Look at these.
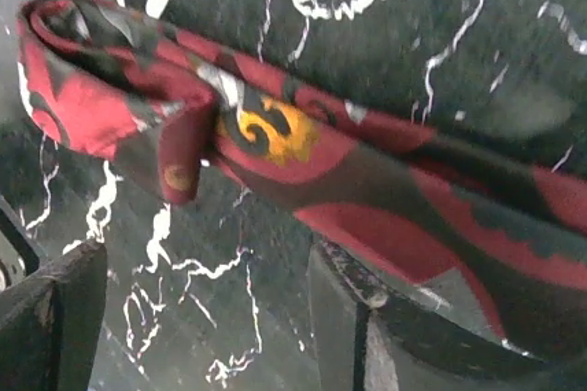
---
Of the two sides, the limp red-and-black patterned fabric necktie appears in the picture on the left.
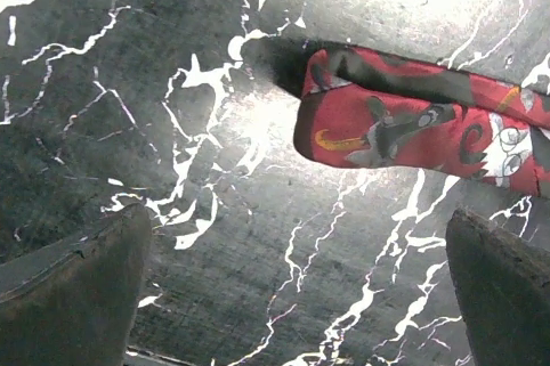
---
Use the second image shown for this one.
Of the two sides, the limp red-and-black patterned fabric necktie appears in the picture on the right.
